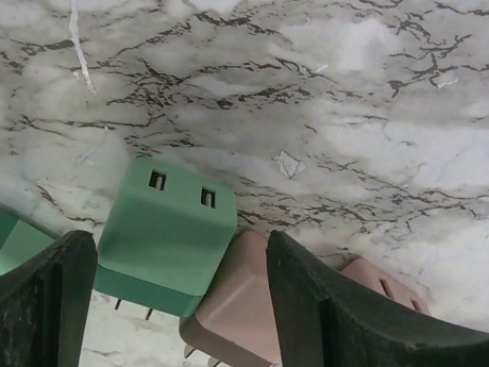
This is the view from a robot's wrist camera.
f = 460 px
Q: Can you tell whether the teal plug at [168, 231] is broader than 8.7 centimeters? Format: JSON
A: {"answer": false}
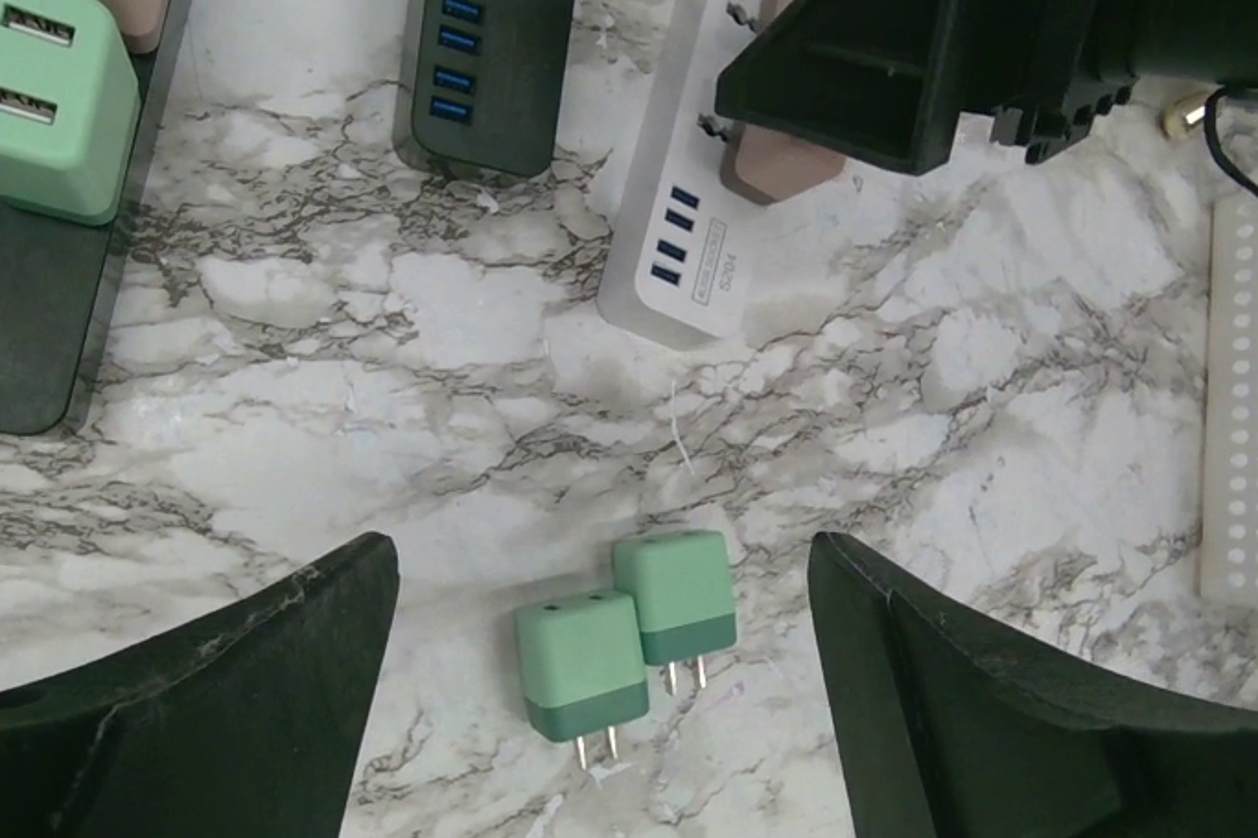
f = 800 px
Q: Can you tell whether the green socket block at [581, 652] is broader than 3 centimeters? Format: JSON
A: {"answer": true}
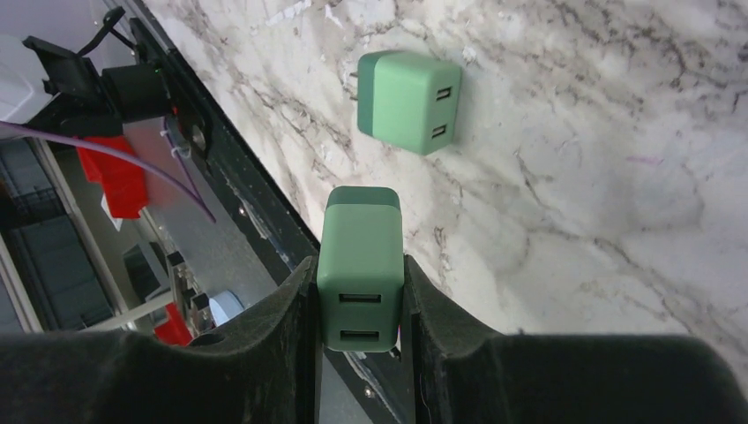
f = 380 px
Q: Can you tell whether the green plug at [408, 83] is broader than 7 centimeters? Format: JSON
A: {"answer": false}
